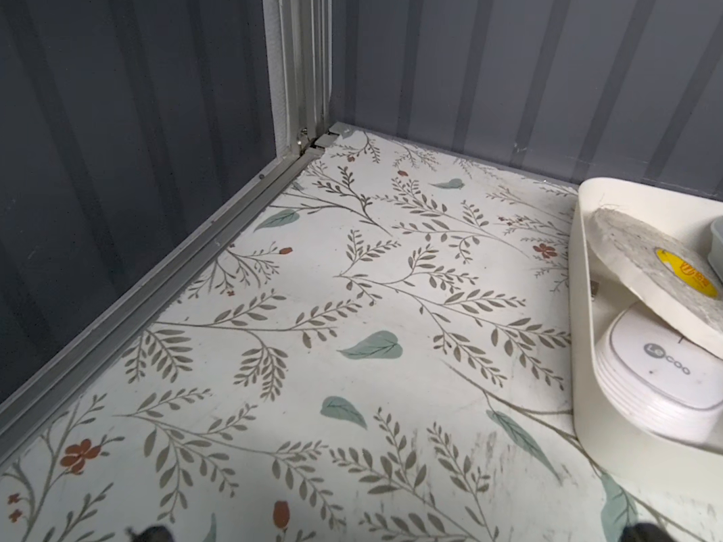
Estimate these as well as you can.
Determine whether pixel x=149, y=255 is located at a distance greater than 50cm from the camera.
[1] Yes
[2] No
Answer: 2
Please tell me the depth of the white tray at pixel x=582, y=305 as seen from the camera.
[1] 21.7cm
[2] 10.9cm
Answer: 1
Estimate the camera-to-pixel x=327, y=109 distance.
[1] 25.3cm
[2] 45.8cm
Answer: 2
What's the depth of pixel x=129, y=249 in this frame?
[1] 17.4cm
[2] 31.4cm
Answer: 2
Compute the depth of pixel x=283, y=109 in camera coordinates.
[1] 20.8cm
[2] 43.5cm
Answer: 2
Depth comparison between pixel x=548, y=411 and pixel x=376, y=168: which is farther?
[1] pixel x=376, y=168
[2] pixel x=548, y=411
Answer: 1
